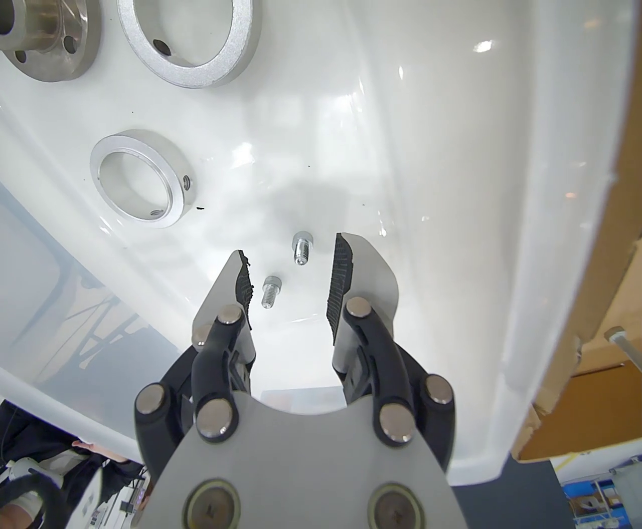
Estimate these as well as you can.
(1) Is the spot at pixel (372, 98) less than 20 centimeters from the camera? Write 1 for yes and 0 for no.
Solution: 1
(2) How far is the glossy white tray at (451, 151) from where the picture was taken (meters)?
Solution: 0.106
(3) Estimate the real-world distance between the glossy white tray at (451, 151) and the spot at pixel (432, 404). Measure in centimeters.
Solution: 10.4
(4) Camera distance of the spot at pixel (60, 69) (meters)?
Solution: 0.093
